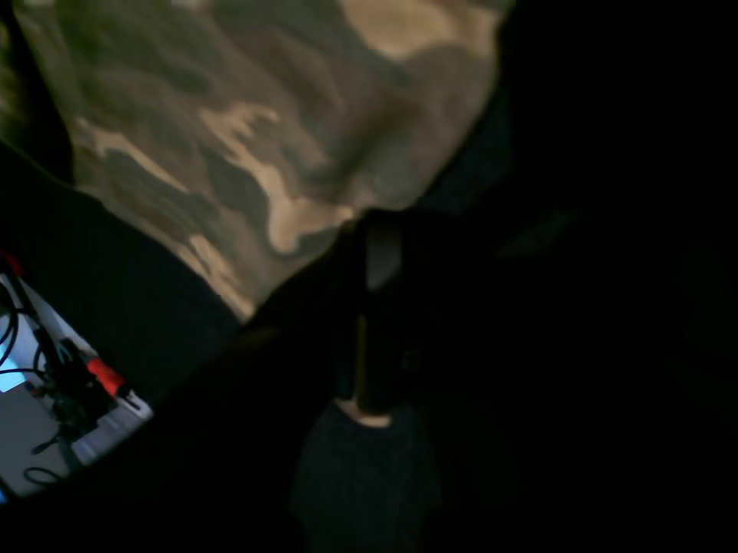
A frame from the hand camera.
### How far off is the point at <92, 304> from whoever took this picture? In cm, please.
Around 37.0 centimeters.

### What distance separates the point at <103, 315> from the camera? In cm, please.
Maybe 36.3 centimeters.

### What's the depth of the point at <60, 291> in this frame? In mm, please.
The depth is 429 millimeters.

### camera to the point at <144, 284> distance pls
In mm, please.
It's about 255 millimeters away.

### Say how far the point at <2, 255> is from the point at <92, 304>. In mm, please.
About 257 millimeters, straight-line.

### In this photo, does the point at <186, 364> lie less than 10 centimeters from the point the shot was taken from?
Nope

